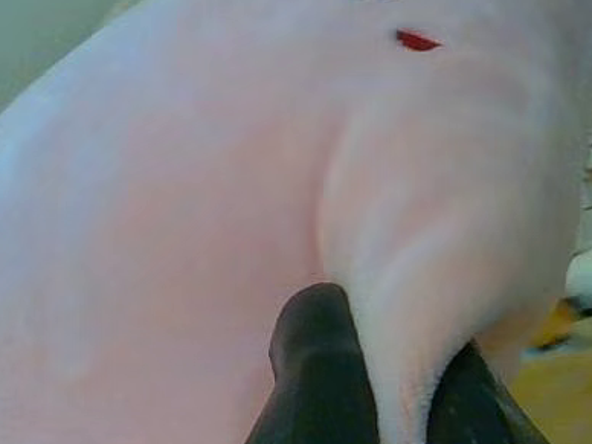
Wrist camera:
Question: Can you tell how far the point at (403, 189) is from the camera? Roughly is fine. Use a full sentence.
Answer: Seen from the camera, the point at (403, 189) lies at a depth of 9 cm.

Question: Checking: how far is the point at (432, 125) from my camera right now? Roughly is fine. Use a full sentence.
Answer: Judging by eye, the point at (432, 125) is 11 cm from the camera.

Question: What's the depth to the point at (412, 408)? Roughly is fine. Use a full sentence.
Answer: From the viewpoint of this photo, the point at (412, 408) is 6 cm away.

Question: How far away does the point at (307, 170) sit from the point where this was shot? Roughly is fine. Use a full sentence.
Answer: The point at (307, 170) has a depth from the camera of 12 cm.

Question: From the camera, how far is the point at (128, 275)? Roughly is fine. Use a full sentence.
Answer: The depth of the point at (128, 275) is 12 cm.

Question: Give the depth of the point at (351, 3) relative to the camera. Roughly is fine. Use a full sentence.
Answer: The point at (351, 3) appears at a camera distance of 16 cm.

Question: What's the depth to the point at (154, 411)? Roughly is fine. Use a full sentence.
Answer: The picture puts the point at (154, 411) at a depth of 11 cm.

Question: How far do you reckon the point at (128, 275) is from the point at (154, 411)? Roughly is fine. Use a full sentence.
Answer: distance from the point at (128, 275) to the point at (154, 411) is roughly 3 cm

